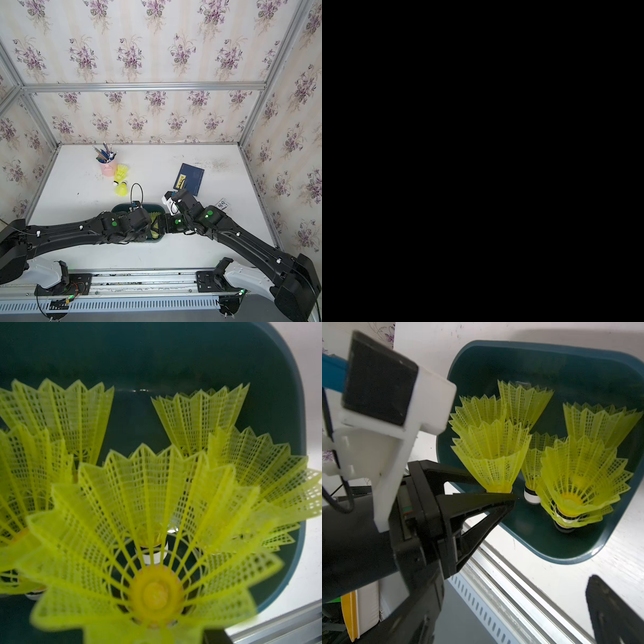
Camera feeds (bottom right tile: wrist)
> The box @ <571, 352>: still ahead of the fingertips after they advance 0.06 metres in the direction they face?
A: No B: Yes
B
> left/right + up/down from the gripper axis to the box @ <571, 352>
A: right: 0.048 metres / down: 0.109 metres B: right: 0.048 metres / up: 0.109 metres C: left: 0.048 metres / down: 0.109 metres D: left: 0.048 metres / up: 0.109 metres
B
